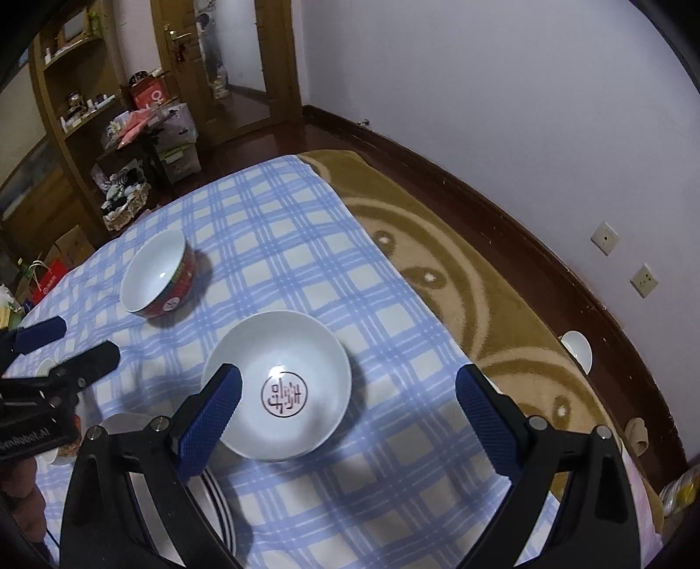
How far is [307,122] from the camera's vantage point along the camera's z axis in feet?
5.818

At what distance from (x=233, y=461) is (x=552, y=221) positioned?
3.455 ft

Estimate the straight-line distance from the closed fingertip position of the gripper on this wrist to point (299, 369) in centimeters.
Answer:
10.6

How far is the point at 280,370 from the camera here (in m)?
0.222

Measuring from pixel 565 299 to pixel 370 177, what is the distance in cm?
88.8

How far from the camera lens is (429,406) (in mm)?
204

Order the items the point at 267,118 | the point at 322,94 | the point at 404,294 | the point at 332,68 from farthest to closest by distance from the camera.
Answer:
the point at 267,118 > the point at 322,94 > the point at 332,68 > the point at 404,294

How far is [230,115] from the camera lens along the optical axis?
151.3 cm

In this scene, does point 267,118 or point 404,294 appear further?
point 267,118

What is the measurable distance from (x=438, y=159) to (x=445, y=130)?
0.507 feet

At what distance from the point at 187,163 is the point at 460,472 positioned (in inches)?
68.98

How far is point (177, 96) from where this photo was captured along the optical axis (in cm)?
113.4

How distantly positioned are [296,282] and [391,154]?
50.57 inches

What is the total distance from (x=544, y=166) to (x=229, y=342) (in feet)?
3.217

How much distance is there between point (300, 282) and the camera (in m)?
0.278

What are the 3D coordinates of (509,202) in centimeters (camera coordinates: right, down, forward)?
(61.1, -33.5, 86.4)

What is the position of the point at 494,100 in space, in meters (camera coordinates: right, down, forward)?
(0.505, -0.662, 0.665)

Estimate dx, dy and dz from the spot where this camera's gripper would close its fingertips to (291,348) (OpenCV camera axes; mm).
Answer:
(-51, 13, 95)

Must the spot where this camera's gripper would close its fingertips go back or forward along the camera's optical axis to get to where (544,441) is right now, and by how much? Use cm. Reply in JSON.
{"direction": "back", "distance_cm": 7.6}

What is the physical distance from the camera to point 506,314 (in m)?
0.265

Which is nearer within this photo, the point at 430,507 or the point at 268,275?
the point at 430,507

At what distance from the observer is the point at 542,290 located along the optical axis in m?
0.809

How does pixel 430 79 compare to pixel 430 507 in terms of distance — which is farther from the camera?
pixel 430 79

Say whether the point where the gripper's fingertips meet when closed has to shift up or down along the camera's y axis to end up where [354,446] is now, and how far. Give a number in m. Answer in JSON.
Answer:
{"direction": "down", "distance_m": 0.085}

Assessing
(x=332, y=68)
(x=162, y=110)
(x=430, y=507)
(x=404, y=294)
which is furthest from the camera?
(x=332, y=68)

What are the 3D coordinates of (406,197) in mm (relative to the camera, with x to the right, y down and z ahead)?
(87, -141, 388)

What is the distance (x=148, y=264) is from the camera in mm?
273
